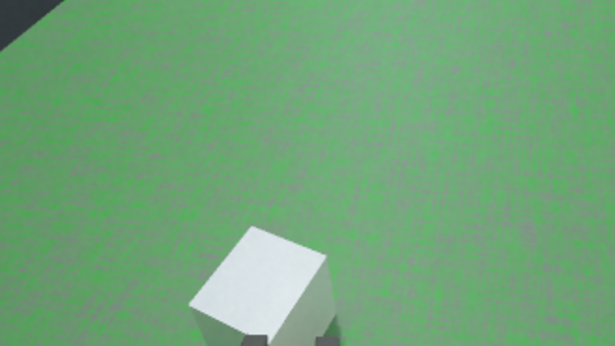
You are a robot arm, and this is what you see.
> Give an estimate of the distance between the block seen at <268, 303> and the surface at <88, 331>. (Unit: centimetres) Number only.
8.5
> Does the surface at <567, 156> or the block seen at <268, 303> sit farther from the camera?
surface at <567, 156>
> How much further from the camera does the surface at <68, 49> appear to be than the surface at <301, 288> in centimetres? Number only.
20.0
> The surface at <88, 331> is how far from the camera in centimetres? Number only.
22.2
